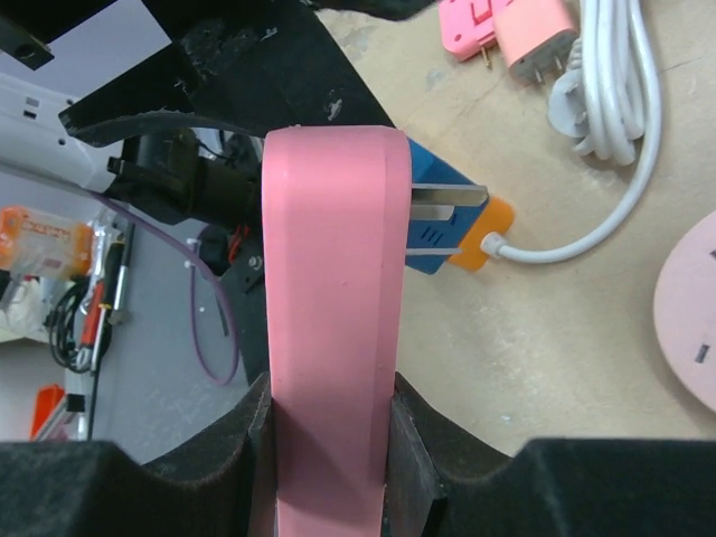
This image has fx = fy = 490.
Let me know the depth of pixel (333, 140).
Answer:
Roughly 9.6 cm.
Let me know the depth of pixel (534, 94).
Answer:
Roughly 31.4 cm.
Let me know the depth of pixel (21, 297).
Answer:
Roughly 149.9 cm.
Let me know the depth of pixel (686, 288).
Answer:
Roughly 20.9 cm.
Let me know the depth of pixel (484, 145).
Answer:
Roughly 33.1 cm.
Let me know the depth of pixel (187, 344).
Answer:
Roughly 55.2 cm.
how far away is pixel (449, 264) from pixel (686, 288)
Answer:
Roughly 14.6 cm.
Looking at this photo, what's the depth of pixel (449, 264)?
Answer:
Roughly 33.2 cm.
